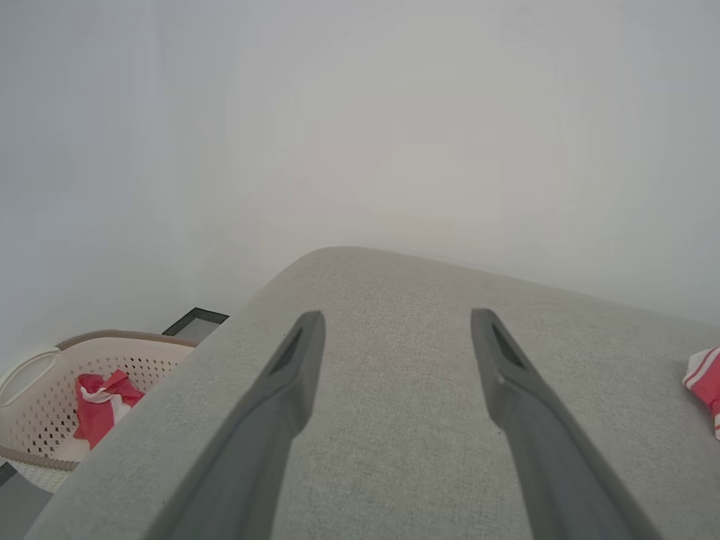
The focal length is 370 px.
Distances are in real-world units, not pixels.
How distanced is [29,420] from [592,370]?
781mm

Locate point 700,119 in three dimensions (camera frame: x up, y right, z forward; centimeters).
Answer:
(21.0, 47.2, 43.9)

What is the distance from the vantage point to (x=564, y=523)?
53mm

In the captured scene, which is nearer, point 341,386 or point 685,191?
point 341,386

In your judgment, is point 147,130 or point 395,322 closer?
point 395,322

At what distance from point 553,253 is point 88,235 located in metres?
0.774

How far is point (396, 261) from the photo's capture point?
0.490 metres

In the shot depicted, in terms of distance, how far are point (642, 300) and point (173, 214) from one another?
0.903 meters

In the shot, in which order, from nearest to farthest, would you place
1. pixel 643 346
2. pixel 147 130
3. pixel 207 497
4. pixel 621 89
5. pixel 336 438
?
pixel 207 497 → pixel 336 438 → pixel 643 346 → pixel 621 89 → pixel 147 130

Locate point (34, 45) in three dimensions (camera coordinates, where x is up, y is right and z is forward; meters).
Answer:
(0.289, -0.420, 0.485)

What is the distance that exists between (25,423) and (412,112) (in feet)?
2.458

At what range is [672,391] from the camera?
0.290 meters

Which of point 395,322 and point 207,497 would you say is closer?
point 207,497

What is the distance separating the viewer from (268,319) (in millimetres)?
396

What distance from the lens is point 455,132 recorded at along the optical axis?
1.764 feet

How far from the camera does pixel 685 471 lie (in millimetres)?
235

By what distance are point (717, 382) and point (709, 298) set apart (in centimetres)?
37.6

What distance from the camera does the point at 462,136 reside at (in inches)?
21.20

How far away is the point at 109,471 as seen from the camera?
27.2 cm

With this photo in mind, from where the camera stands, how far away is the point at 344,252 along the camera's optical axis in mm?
517

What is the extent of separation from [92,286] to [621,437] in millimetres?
788

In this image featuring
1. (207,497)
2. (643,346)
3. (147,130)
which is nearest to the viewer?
(207,497)

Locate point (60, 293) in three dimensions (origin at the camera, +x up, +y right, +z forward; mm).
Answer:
(-37, -475, 626)
